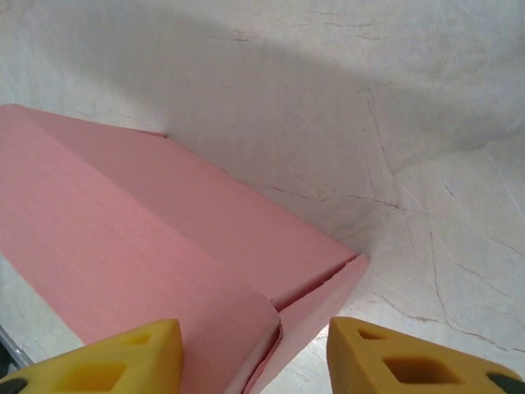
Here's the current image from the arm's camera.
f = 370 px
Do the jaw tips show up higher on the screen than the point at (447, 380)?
Yes.

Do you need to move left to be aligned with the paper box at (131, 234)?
yes

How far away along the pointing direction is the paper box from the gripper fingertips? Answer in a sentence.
Ignoring sideways offset, the paper box is ahead of the fingertips along the gripper's axis by 36 millimeters.

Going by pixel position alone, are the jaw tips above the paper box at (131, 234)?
No.

